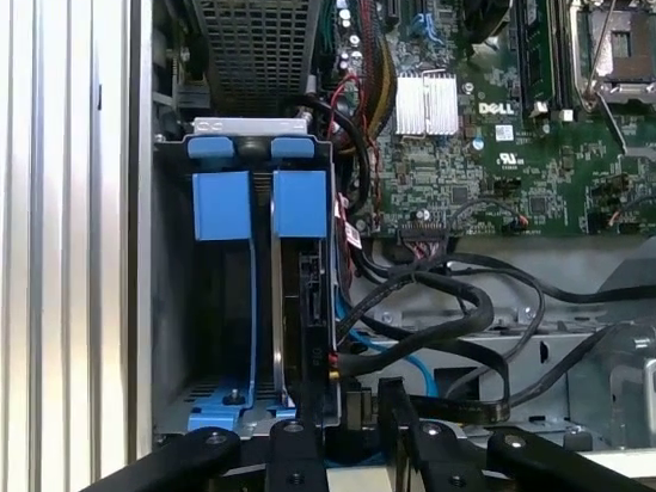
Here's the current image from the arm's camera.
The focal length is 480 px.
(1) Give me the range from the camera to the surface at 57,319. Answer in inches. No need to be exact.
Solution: 12 in.
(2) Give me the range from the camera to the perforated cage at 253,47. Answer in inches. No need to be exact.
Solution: 9 in.
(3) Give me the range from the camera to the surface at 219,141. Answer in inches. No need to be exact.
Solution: 7 in.
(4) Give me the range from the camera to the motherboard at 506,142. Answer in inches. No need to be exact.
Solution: 14 in.
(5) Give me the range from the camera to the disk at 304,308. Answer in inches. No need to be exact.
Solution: 7 in.
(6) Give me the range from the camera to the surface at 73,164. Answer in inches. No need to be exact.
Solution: 13 in.
